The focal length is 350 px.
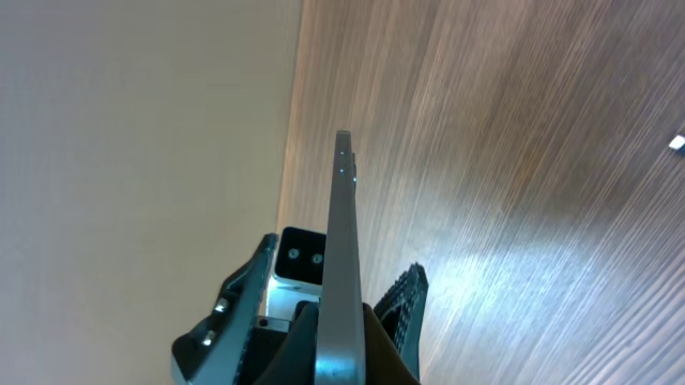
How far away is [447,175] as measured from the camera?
411 mm

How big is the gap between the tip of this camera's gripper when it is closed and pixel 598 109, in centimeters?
31.6

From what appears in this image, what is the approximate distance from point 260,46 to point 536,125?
387mm

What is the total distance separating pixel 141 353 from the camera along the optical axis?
2.017 ft

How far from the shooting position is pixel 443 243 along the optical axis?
17.07 inches

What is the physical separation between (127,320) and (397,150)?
1.677 feet

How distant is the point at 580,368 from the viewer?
0.347 m

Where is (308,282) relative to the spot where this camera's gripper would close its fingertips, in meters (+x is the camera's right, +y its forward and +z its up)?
(-0.022, 0.165, -0.033)

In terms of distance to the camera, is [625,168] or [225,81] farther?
[225,81]

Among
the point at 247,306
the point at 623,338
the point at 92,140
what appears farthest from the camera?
the point at 92,140

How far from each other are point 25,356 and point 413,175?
58.4cm

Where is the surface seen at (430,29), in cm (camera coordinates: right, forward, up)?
(10.3, 38.7, 18.2)

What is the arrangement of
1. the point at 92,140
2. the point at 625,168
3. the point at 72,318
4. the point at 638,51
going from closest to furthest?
the point at 638,51 < the point at 625,168 < the point at 92,140 < the point at 72,318

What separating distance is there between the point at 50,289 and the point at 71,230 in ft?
0.295

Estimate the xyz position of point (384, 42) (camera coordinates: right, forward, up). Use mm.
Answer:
(57, 435, 188)

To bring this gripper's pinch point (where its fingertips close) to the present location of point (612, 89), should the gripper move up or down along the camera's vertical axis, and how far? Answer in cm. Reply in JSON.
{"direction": "up", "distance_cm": 12.0}

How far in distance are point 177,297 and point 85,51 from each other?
0.418 m

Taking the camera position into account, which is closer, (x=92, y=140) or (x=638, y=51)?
(x=638, y=51)

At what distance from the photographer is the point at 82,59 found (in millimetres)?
376

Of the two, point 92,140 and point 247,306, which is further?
point 92,140

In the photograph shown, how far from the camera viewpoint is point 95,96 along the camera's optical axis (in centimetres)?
40.0

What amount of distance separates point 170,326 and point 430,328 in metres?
0.467

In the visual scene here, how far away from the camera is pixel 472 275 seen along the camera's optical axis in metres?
0.414

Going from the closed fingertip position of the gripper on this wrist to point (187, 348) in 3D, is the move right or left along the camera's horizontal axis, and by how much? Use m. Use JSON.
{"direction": "left", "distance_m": 0.118}

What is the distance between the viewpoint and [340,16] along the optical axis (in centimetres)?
47.7

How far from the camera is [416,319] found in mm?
172

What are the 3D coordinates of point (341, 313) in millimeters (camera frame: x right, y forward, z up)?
(1, 76, -27)
